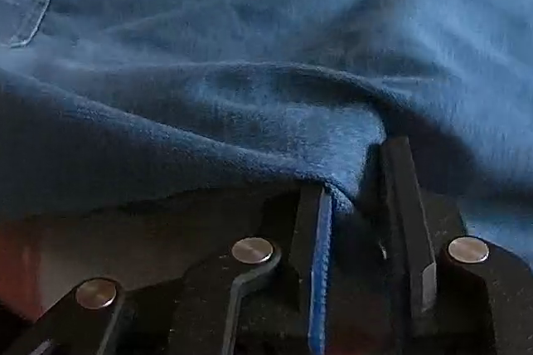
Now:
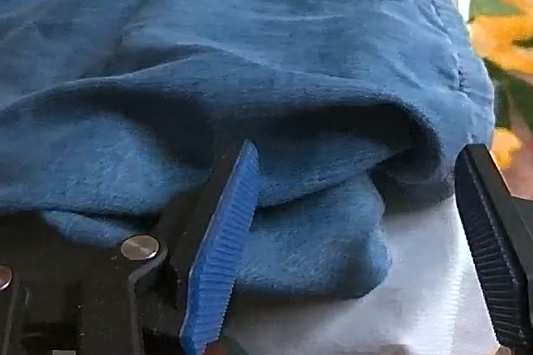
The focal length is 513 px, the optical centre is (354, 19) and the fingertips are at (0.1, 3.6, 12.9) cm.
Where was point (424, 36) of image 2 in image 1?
out of view
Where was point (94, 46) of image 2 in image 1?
[301, 41]
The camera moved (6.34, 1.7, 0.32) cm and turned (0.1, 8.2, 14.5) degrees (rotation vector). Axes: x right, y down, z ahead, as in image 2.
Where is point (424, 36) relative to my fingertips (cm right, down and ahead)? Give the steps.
Same point in image 1: out of view, so can't triangulate
Estimated depth ~ 19.5 cm
Right of the camera = (x - centre x) * depth / focal length = (424 - 354) * 19.5 / 513 = 2.7 cm
Down from the camera = (y - centre y) * depth / focal length = (36 - 19) * 19.5 / 513 = 0.6 cm
Offset = (right, down, depth) - fingertips = (2.7, 0.6, 19.5) - (0.1, 3.6, 12.9) = (2.6, -3.0, 6.6) cm
If I closed now, would that point be between the fingertips? no
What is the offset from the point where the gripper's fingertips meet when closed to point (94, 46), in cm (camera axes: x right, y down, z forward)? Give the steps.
Same point in image 1: (301, 41)
Lens distortion: too large to triangulate
Estimated depth ~ 19.0 cm
Right of the camera ~ -10.6 cm
Down from the camera ~ 1.1 cm
Offset = (right, down, depth) - fingertips = (-10.6, 1.1, 19.0) - (0.1, 3.6, 12.9) = (-10.7, -2.5, 6.1) cm
If I closed now, would that point be between the fingertips? no
